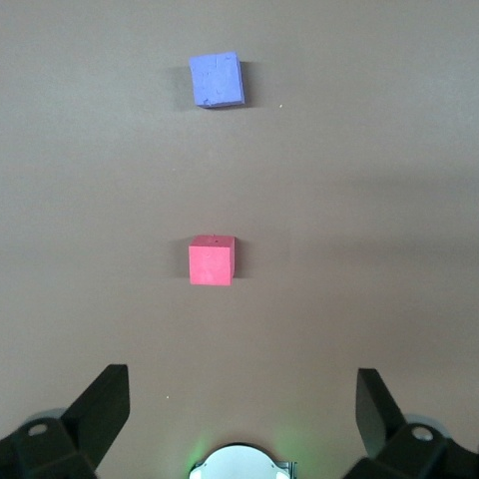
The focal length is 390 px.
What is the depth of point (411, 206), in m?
0.59
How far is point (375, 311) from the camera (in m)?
0.64
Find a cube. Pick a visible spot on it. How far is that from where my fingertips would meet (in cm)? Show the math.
Where the fingertips would meet: pixel (243, 390), depth ≈ 16.4 cm
Cube: pixel (217, 75), depth ≈ 49.3 cm
Ahead = object depth - fingertip depth = 49.3 - 16.4 = 32.9 cm
Right of the fingertips ≈ -5.4 cm
Down from the fingertips ≈ -27.8 cm
Total distance = sqrt(ahead^2 + right^2 + down^2) = sqrt(32.9^2 + (-5.4)^2 + (-27.8)^2) = 43.4 cm
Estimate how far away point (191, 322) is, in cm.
65.3
